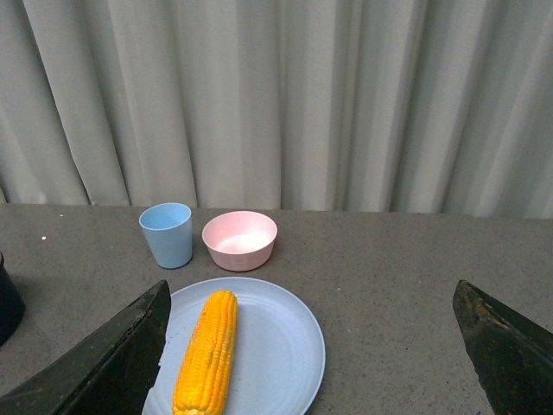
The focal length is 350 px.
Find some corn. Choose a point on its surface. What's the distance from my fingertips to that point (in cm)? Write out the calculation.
Where the fingertips would meet: pixel (303, 288), depth: about 10.0 cm
Corn: pixel (208, 350), depth: about 35.3 cm
Forward = object depth - fingertip depth = 35.3 - 10.0 = 25.3 cm
Right of the fingertips: about -7.8 cm
Down from the fingertips: about 12.1 cm
Total distance = sqrt(forward^2 + right^2 + down^2) = sqrt(25.3^2 + (-7.8)^2 + 12.1^2) = 29.1 cm
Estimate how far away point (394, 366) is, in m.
0.39
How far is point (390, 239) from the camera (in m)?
0.61
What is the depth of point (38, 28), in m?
0.52
